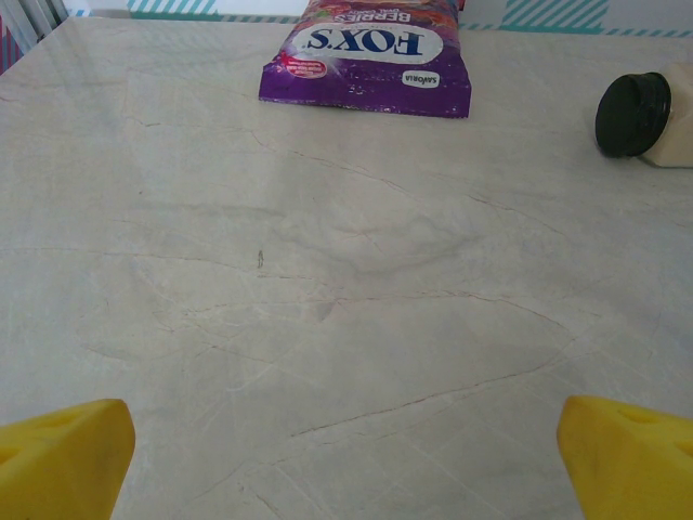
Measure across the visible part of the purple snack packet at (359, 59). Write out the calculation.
Real size: about 12.5 cm
Opposite edges: (274, 59), (461, 59)
Apparent size = 461 - 274 = 187 px
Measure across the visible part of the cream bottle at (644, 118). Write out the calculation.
Real size: about 4.4 cm
Opposite edges: (644, 74), (644, 157)
Apparent size = 157 - 74 = 83 px
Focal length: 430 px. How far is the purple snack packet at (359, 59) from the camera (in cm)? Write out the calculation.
Depth = focal length * real size / apparent size = 430 * 12.5 / 187 = 28.7 cm
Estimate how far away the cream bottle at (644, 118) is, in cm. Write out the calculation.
Depth = focal length * real size / apparent size = 430 * 4.4 / 83 = 22.8 cm
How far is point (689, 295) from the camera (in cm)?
18.6
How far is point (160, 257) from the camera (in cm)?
20.0
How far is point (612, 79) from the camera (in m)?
0.31
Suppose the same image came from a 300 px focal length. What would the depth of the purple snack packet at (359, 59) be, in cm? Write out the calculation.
Depth = focal length * real size / apparent size = 300 * 12.5 / 187 = 20.1 cm
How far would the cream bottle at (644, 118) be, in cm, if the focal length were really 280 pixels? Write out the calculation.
Depth = focal length * real size / apparent size = 280 * 4.4 / 83 = 14.8 cm
